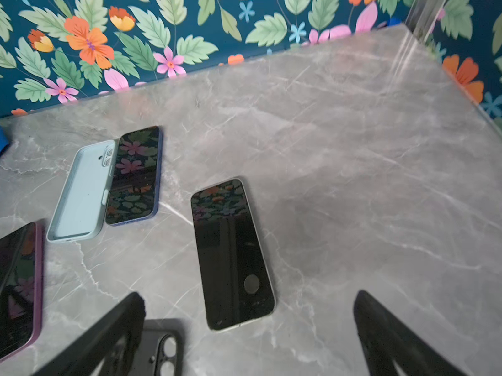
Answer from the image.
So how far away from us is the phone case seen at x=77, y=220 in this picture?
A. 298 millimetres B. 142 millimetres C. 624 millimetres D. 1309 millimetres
A

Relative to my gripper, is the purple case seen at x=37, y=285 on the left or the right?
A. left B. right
A

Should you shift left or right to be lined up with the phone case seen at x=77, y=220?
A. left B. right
A

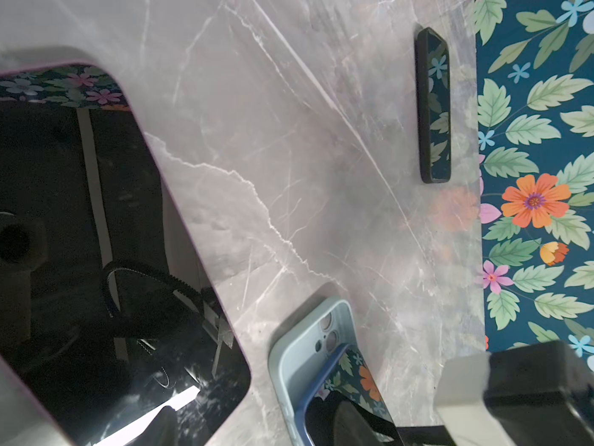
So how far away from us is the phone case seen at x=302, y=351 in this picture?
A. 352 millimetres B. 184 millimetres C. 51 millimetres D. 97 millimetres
B

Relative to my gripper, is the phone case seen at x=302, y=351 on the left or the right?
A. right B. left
A

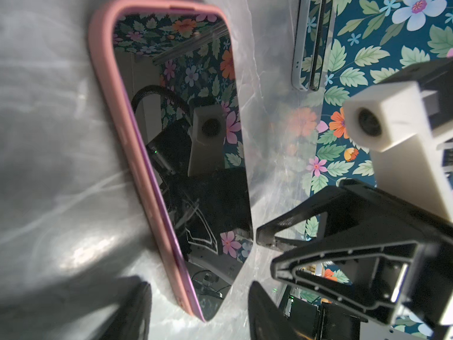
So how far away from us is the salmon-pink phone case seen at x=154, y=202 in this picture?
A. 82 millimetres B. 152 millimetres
A

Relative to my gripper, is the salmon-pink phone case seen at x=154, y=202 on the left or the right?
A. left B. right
A

